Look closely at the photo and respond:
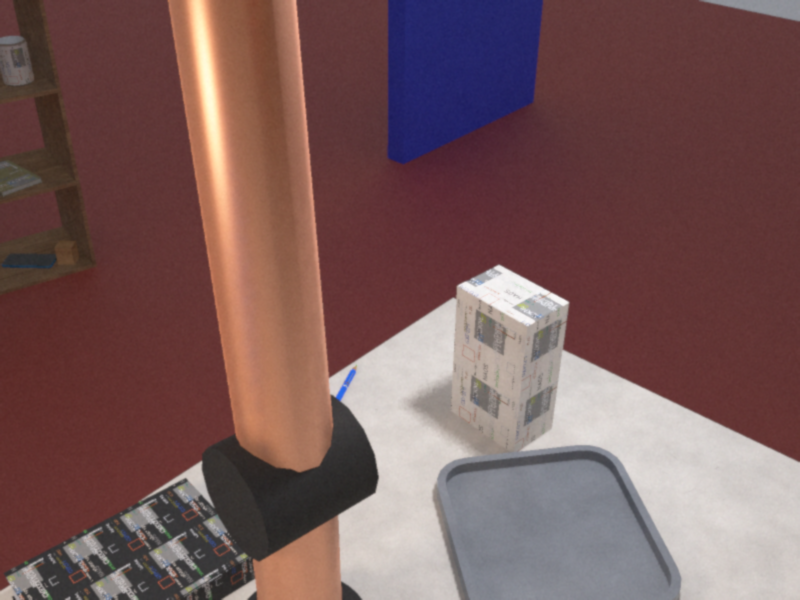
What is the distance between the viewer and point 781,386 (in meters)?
2.212

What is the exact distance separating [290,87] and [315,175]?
270.7 centimetres

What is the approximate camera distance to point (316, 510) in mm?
593

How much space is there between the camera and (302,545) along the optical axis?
62.0 centimetres

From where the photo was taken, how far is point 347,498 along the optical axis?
24.03 inches

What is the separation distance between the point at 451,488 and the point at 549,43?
150.13 inches

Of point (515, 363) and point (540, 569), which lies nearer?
point (540, 569)

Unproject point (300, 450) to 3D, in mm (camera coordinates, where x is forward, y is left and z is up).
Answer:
(578, 63, -95)

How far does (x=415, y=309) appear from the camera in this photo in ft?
8.111

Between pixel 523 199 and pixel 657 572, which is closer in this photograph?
pixel 657 572

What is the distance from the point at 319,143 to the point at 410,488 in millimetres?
2618

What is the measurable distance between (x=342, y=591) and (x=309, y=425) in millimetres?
230

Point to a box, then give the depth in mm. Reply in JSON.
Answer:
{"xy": [507, 356], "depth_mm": 876}

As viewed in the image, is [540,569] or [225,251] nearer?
[225,251]

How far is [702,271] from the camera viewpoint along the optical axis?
8.696 ft

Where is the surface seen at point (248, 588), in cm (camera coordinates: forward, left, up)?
(78.5, 13.0, -24.7)

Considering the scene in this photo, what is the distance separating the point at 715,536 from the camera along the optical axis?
0.839 m

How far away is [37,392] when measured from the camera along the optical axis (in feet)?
7.103
